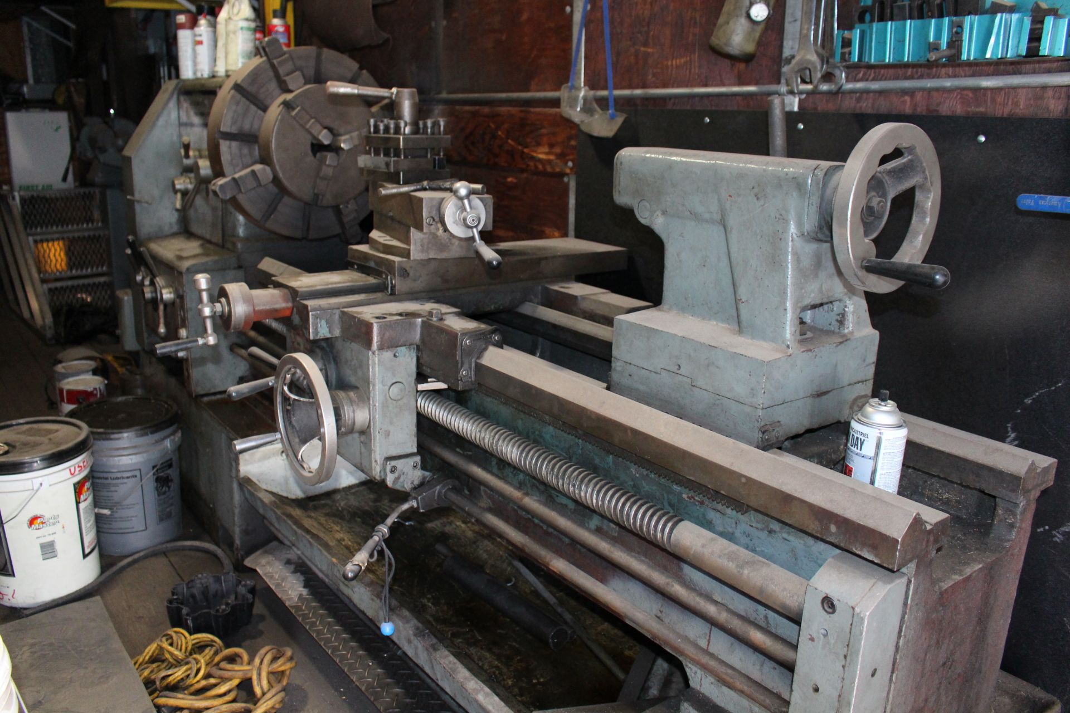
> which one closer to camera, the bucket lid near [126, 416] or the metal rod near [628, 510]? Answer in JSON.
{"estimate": "metal rod"}
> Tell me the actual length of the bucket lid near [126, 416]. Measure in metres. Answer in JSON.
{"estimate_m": 0.27}
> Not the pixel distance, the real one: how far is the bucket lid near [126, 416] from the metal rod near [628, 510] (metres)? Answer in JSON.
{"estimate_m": 1.73}
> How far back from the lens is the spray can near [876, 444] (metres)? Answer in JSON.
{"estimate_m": 1.70}
